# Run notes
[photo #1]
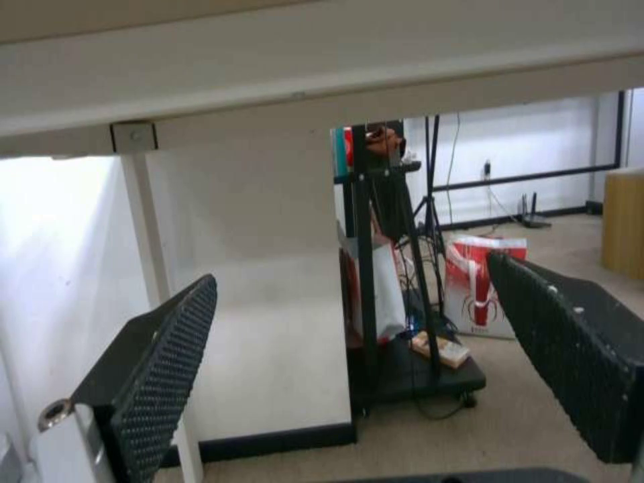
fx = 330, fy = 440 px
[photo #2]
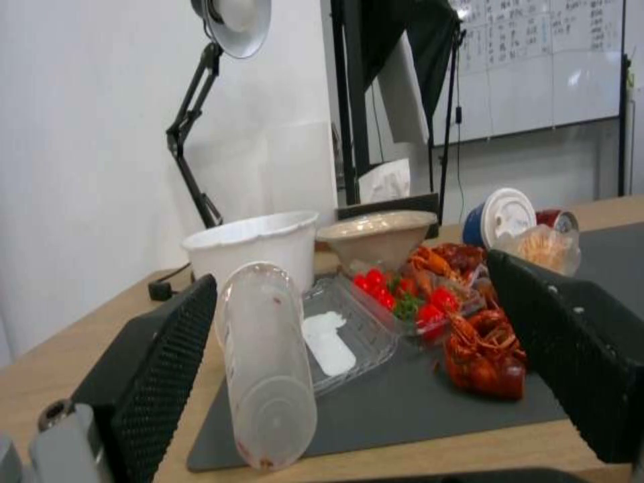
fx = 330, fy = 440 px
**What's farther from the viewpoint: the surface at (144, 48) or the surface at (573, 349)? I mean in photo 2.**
The surface at (144, 48).

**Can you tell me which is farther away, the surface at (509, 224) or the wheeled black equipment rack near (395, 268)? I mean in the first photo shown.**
The surface at (509, 224).

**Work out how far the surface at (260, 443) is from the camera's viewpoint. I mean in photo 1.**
92.9 cm.

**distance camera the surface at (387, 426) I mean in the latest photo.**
24.2 cm.

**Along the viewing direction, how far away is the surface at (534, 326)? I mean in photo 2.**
9.3 cm.

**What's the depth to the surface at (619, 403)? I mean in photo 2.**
6.6 cm.

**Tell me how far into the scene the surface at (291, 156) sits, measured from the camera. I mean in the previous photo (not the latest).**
80.9 cm.

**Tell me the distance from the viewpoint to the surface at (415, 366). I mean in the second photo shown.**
30.3 cm.

